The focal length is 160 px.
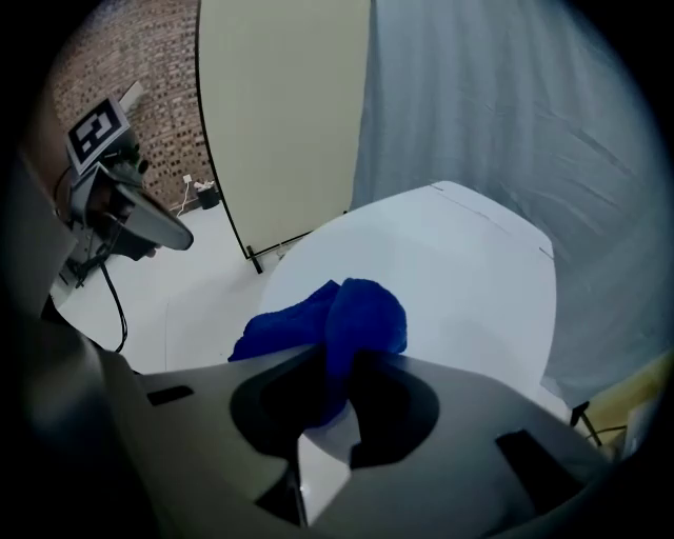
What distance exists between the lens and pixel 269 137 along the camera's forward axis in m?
0.558

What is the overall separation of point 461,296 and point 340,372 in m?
0.181

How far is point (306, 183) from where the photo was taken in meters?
0.817

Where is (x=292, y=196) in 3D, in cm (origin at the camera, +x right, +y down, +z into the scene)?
(-25.4, -36.6, 80.3)

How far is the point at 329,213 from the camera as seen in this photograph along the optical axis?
1.038 meters

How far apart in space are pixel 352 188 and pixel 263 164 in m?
0.615

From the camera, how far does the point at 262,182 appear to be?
0.664 metres

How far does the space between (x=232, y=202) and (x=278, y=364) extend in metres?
0.790

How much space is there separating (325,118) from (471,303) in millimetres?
968

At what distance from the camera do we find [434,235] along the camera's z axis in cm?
25.7

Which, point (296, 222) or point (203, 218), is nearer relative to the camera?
point (296, 222)

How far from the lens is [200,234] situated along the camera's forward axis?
106.6 cm

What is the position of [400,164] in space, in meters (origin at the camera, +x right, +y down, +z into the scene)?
(0.320, -0.517, 0.720)

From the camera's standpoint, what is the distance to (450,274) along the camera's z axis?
19.9 cm

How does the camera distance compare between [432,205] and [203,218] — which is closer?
[432,205]

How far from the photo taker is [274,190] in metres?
0.722

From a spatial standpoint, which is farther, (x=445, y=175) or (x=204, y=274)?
(x=204, y=274)

